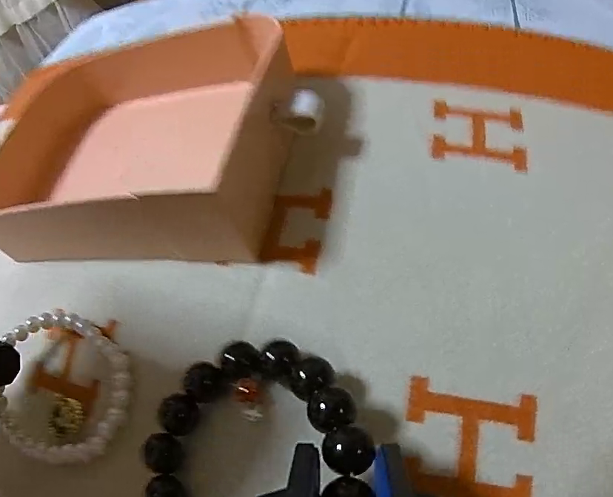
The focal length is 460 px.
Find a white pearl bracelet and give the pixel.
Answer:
[114,415]

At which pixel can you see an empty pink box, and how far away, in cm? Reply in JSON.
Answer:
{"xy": [122, 232], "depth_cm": 18.5}

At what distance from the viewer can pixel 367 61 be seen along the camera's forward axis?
0.256 meters

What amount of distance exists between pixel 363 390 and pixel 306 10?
0.286m

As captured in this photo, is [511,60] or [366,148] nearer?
[366,148]

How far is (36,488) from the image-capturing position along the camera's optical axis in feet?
0.504

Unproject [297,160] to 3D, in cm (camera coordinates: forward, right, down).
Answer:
(21.7, -0.4, -4.3)

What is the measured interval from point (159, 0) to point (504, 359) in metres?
0.462

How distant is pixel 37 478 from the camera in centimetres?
15.6

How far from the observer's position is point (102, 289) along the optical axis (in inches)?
7.96

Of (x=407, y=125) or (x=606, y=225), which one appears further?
(x=407, y=125)

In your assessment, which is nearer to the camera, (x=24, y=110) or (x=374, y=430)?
(x=374, y=430)

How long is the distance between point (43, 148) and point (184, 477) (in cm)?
23.4

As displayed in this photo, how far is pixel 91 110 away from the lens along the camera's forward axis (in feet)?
0.934

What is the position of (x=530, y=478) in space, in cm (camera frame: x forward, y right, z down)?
(12.0, 7.3, 7.2)

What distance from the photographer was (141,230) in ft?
0.594

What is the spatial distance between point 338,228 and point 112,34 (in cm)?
35.4

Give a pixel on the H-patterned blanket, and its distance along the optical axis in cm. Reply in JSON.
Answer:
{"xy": [565, 274], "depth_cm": 15.8}

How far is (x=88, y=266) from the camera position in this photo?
0.698 ft

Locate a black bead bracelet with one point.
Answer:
(167,452)

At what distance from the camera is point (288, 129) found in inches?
8.55
